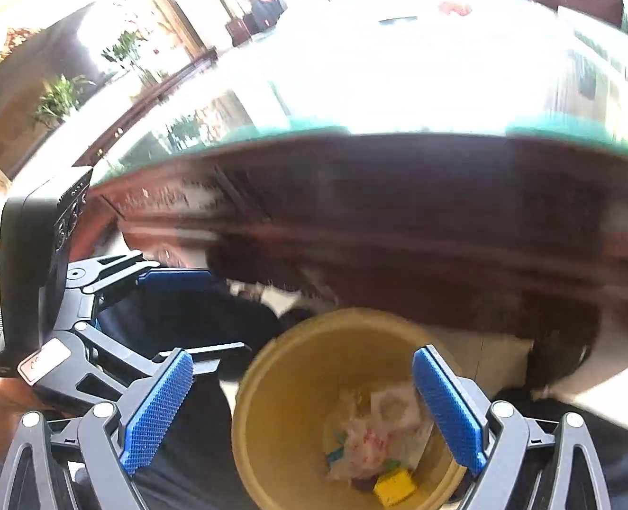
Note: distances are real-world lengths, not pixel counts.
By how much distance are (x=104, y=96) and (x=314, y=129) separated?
2396 mm

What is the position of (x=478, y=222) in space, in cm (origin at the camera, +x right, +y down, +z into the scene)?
(13.6, -2.8, 21.3)

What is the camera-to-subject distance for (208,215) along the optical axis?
1.270ft

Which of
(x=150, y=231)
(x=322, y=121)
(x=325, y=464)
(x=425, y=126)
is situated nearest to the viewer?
(x=425, y=126)

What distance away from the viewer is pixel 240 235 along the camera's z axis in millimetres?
387

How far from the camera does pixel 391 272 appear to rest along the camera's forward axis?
30.4cm

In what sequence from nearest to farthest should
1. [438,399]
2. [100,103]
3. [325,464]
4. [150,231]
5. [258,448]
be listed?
[438,399] → [258,448] → [325,464] → [150,231] → [100,103]

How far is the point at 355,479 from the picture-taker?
1.295 ft

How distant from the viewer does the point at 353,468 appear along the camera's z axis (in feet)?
1.325

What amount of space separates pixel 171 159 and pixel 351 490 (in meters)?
0.558

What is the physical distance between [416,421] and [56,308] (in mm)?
529

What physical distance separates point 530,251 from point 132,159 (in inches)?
19.58

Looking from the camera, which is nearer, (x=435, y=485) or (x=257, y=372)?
(x=435, y=485)

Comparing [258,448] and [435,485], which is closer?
[435,485]

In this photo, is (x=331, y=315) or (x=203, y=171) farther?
(x=331, y=315)

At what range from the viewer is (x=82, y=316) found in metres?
0.126

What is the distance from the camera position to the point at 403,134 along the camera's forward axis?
0.545 feet

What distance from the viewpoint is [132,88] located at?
1.730 m

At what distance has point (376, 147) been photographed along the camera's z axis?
189 mm

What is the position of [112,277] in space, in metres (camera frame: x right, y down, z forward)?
(-0.145, 0.014, 0.174)

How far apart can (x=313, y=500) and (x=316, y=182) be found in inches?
15.72

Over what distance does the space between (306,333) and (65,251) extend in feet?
1.003

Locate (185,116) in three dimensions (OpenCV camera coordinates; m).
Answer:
(-0.185, -0.206, 0.362)
